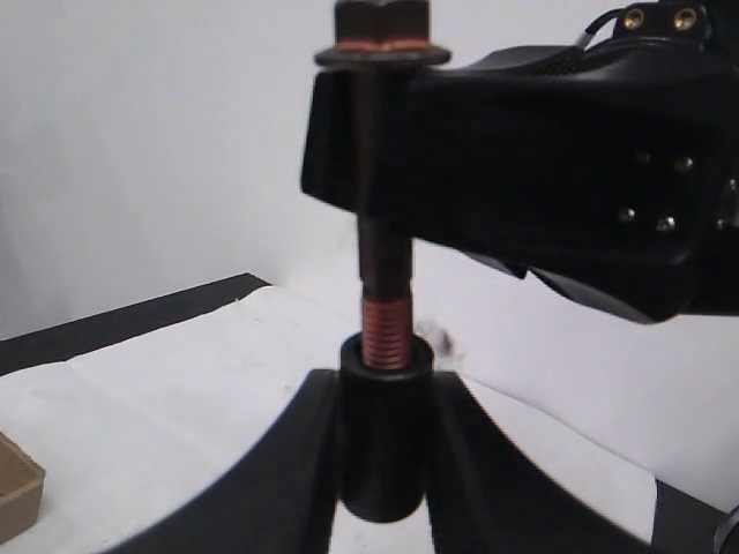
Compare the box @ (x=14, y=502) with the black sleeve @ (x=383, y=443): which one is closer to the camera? black sleeve
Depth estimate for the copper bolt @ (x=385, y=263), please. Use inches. 3.8
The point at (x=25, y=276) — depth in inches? 47.7
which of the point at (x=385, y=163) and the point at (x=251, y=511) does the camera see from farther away point at (x=385, y=163)
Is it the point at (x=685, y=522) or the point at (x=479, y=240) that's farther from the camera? point at (x=685, y=522)
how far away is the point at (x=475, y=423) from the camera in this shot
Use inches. 3.7
